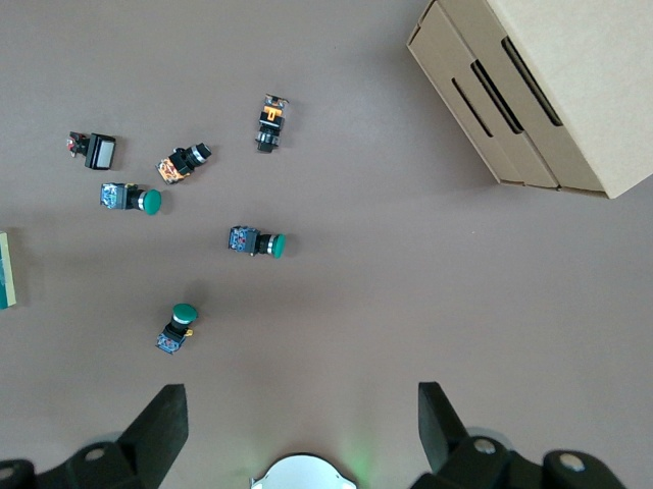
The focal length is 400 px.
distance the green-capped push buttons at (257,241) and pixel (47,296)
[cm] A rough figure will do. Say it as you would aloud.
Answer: Thirty-seven centimetres.
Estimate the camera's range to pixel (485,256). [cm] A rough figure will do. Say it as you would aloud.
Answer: Sixty-one centimetres.
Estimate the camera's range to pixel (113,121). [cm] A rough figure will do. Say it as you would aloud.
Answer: Fifty-eight centimetres.
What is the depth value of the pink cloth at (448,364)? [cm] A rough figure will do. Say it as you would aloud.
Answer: No pink cloth in view.
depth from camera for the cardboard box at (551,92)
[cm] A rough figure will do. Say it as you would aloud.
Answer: Thirty-two centimetres.
